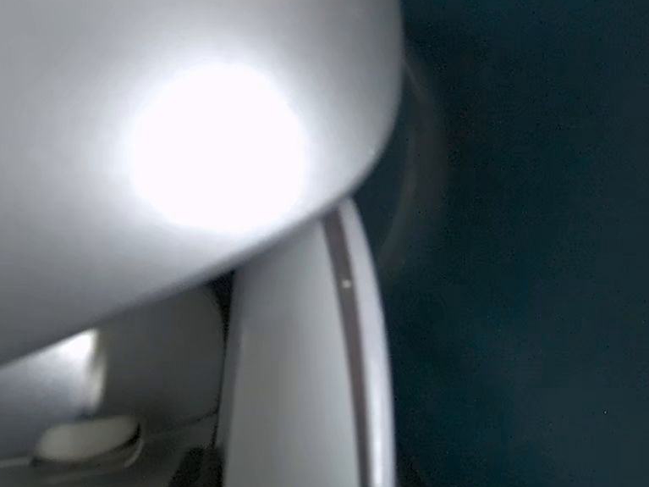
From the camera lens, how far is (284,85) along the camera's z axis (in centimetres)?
6.2

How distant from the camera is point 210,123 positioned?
0.198 ft

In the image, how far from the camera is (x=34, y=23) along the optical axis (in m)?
0.053

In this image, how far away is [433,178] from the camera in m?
0.126

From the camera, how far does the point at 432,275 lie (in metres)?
0.130

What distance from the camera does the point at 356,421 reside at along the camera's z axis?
7.3 cm
